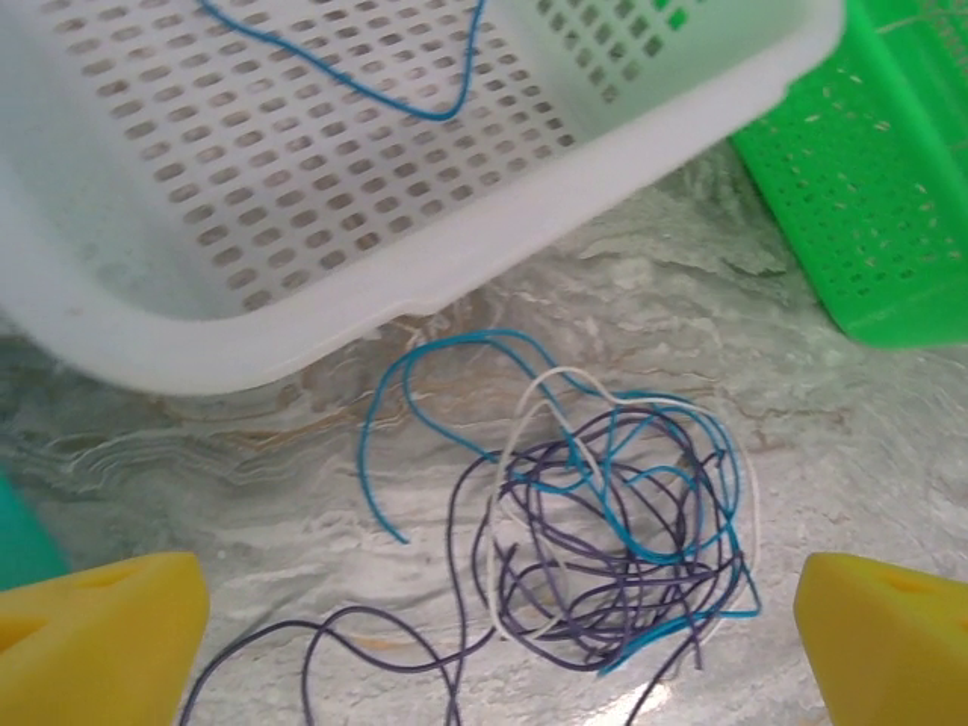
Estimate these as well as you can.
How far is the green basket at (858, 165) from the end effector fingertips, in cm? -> 24.7
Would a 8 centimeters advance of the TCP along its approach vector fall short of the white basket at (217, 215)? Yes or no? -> yes
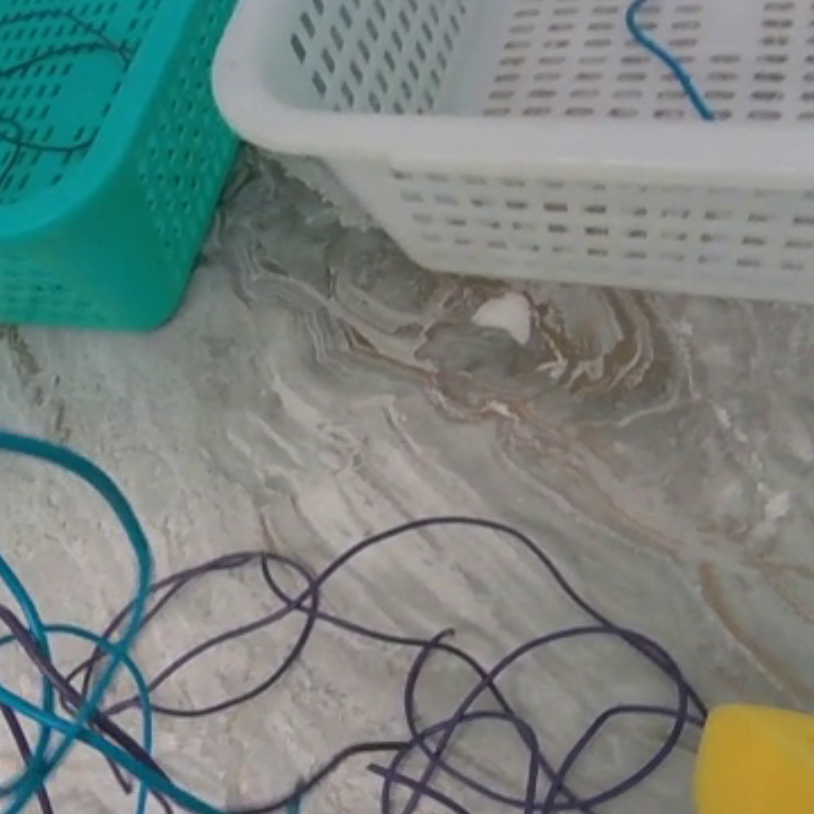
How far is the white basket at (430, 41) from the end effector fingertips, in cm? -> 30.7
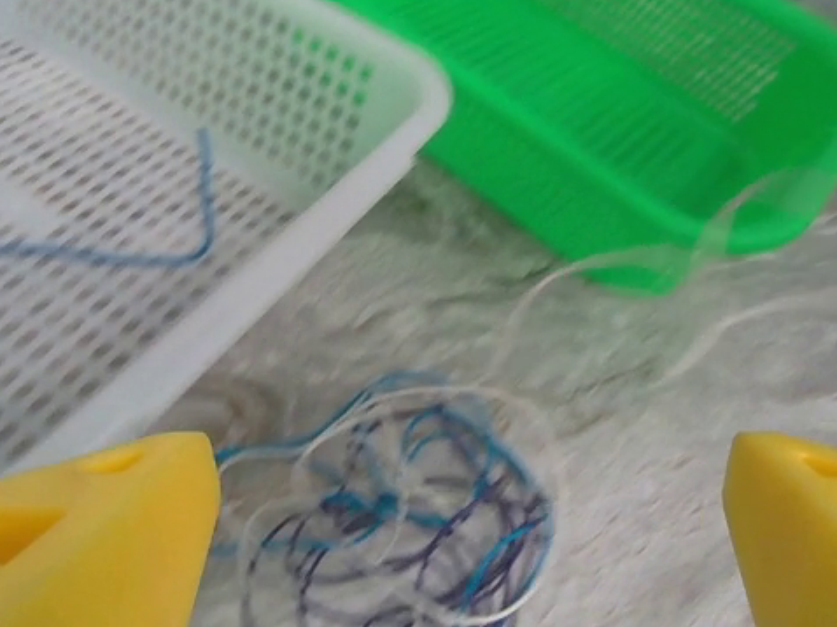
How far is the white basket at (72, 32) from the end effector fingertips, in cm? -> 42.5
